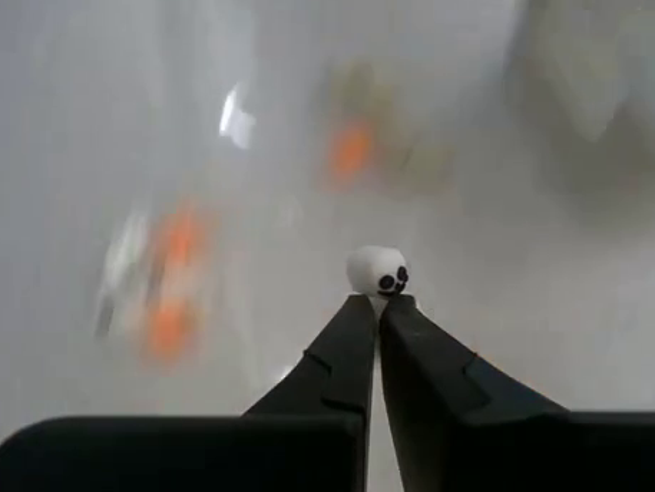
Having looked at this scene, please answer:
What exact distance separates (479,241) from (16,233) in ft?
0.766

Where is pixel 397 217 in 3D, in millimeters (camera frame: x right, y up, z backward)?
(34, 14, -225)

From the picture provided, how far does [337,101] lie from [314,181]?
4.9cm

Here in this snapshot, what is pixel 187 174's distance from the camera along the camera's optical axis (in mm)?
244

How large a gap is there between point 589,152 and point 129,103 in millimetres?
246

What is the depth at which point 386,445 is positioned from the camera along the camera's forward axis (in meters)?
0.192

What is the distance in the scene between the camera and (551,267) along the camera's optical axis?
8.26 inches

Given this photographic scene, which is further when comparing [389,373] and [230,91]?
[230,91]

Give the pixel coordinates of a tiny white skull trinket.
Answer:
(377, 268)

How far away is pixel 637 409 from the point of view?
0.188 m

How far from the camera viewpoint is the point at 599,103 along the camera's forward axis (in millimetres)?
231

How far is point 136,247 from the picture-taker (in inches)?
9.12

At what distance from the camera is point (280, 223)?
0.755ft

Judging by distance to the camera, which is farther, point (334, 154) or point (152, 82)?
point (152, 82)

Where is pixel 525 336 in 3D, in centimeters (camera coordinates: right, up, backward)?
(8.7, -4.0, -20.1)

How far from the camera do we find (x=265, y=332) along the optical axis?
0.213 meters

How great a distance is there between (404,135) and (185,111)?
0.121m

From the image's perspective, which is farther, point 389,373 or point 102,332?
point 102,332
